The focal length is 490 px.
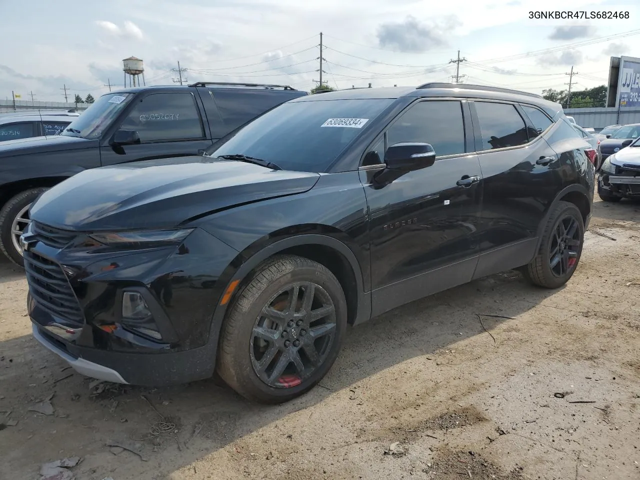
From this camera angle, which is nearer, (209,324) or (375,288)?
(209,324)

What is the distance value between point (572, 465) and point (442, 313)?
197 cm

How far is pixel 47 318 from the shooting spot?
105 inches

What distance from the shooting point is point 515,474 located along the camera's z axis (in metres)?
2.35

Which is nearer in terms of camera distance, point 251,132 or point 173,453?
point 173,453

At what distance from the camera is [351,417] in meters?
2.81

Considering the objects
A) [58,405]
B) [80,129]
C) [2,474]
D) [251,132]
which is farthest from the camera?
[80,129]

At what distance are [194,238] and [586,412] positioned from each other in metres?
2.44

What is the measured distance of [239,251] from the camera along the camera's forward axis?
2527 mm

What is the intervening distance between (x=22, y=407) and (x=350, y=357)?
209cm

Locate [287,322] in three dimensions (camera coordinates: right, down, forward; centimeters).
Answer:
(-19, 48, 280)

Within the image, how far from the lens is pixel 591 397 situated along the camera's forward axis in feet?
9.83

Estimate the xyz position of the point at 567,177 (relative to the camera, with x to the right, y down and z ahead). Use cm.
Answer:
(234, -59, 462)

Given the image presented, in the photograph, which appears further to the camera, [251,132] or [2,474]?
[251,132]

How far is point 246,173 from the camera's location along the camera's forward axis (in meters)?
3.00

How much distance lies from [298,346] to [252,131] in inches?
73.8

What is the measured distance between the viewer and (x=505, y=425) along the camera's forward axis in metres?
2.72

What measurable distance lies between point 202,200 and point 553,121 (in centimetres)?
377

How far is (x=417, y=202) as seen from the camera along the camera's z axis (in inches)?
132

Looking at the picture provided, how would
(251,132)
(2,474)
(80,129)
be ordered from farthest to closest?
(80,129), (251,132), (2,474)

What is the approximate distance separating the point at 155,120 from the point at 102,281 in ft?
13.2

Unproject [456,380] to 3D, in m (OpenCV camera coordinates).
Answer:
(0.90, 0.92, 3.21)

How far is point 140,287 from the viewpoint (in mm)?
2328
